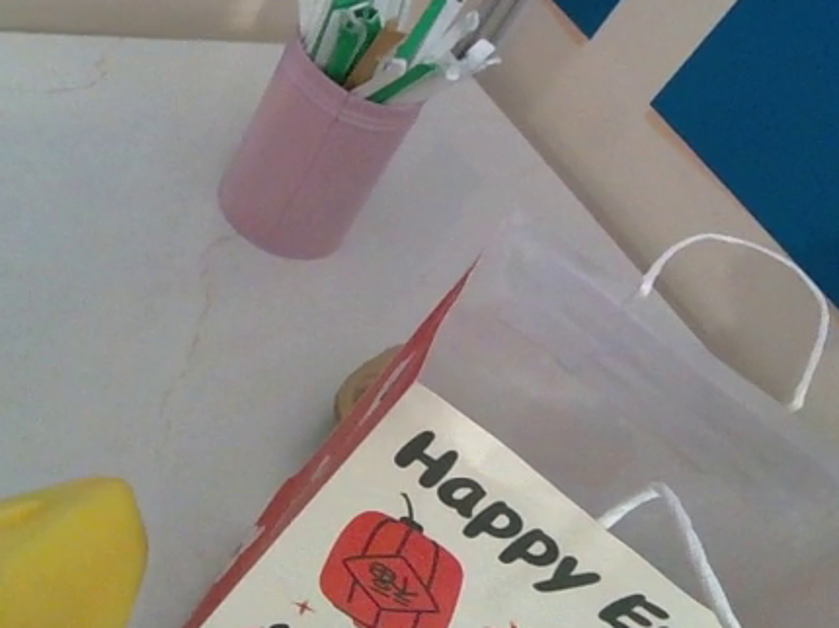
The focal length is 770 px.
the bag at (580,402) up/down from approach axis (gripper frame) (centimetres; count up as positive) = -14
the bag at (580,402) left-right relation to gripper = right
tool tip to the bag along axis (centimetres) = 20
